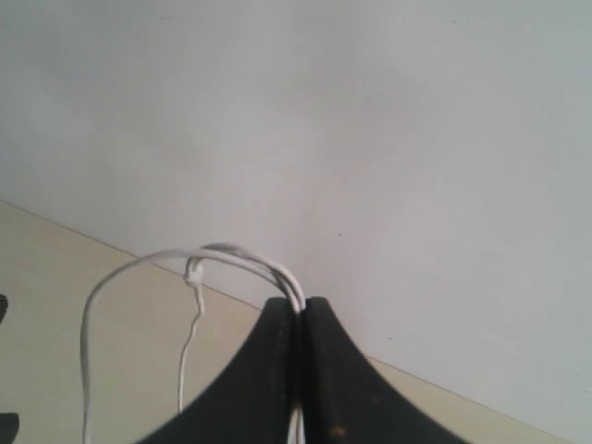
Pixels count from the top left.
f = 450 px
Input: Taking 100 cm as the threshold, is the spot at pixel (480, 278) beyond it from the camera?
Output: no
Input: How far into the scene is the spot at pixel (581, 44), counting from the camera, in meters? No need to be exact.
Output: Approximately 0.37 m.
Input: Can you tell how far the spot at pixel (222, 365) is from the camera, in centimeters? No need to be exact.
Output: I'd estimate 58 cm.
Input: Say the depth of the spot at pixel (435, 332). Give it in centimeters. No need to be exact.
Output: I'd estimate 56 cm.
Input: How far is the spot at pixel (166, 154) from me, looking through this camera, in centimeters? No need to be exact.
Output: About 60 cm.
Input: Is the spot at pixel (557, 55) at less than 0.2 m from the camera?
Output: no
